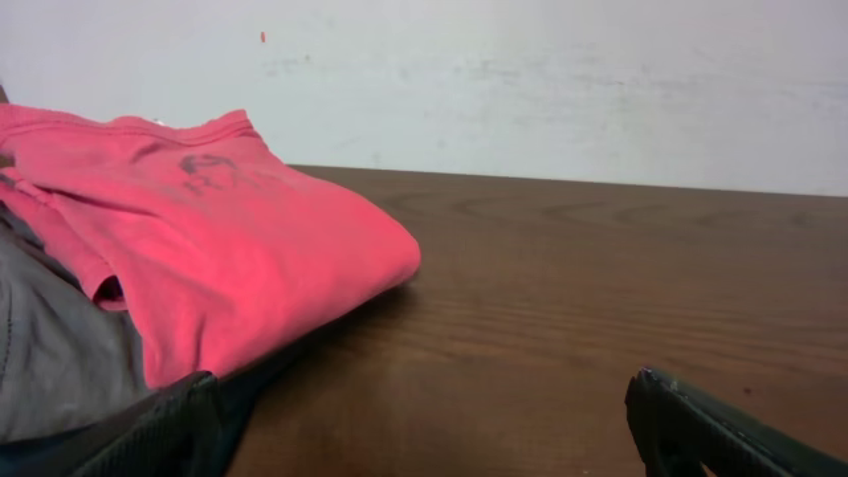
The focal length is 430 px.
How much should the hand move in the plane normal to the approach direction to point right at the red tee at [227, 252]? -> left: 10.5 cm and down: 3.4 cm
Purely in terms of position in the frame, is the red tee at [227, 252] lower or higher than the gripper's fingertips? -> higher
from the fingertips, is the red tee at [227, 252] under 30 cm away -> yes
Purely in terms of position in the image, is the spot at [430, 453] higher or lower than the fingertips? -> lower
